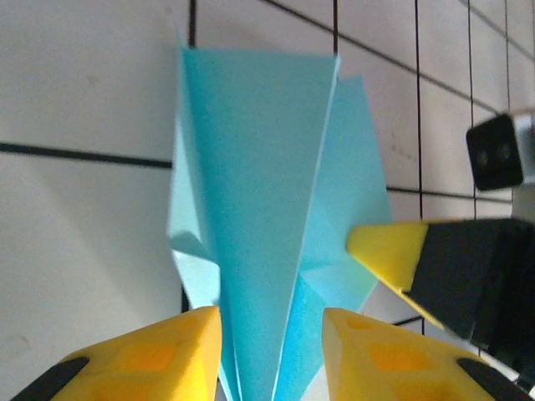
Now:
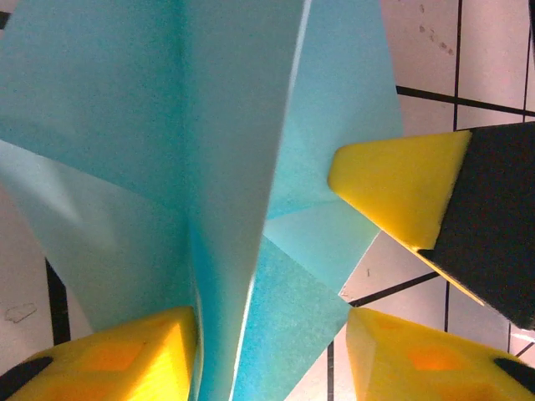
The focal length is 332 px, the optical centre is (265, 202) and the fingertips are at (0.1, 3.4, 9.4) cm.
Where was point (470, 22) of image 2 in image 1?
[426, 141]
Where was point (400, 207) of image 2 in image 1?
[389, 265]
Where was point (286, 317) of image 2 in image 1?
[313, 332]
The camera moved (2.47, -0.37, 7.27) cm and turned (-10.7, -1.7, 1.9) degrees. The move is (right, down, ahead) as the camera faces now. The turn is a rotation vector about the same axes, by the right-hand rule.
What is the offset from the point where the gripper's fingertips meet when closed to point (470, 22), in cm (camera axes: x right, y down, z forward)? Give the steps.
In image 1: (426, 141)
Lens distortion: small
Corrected for the turn = (426, 141) rotated by (10.7, 1.7, -1.9) degrees = (445, 66)
Disparity in y = 66 - 22 = 44 px
Pixels from centre = 66 - 202 = -136 px
Depth = (focal length * move down - pixels from centre * move ahead) / disparity = (332 * (-0.37) - (-136) * 7.27) / 44 = (-122.84 - (-988.72)) / 44 = 865.88 / 44 = 19.7 cm
Right of the camera ~ 12.3 cm
Down from the camera ~ -10.8 cm
Offset = (right, down, depth) - fingertips = (12.3, -10.8, 19.7) - (0.1, 3.4, 9.4) = (12.2, -14.2, 10.3) cm
Between the fingers? no
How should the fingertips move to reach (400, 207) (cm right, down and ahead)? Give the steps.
In image 1: (389, 265)
Lens distortion: small
Corrected for the turn = (389, 265) rotated by (10.7, 1.7, -1.9) degrees = (399, 198)
Disparity in y = 198 - 207 = -9 px, too small to triangulate
Depth by eye ~ 9.3 cm
Right of the camera = (x - centre x) * depth / focal length = (400 - 265) * 9.3 / 332 = 3.8 cm
Down from the camera = (y - centre y) * depth / focal length = (207 - 202) * 9.3 / 332 = 0.1 cm
Offset = (right, down, depth) - fingertips = (3.8, 0.1, 9.3) - (0.1, 3.4, 9.4) = (3.7, -3.3, -0.1) cm
Between the fingers? no
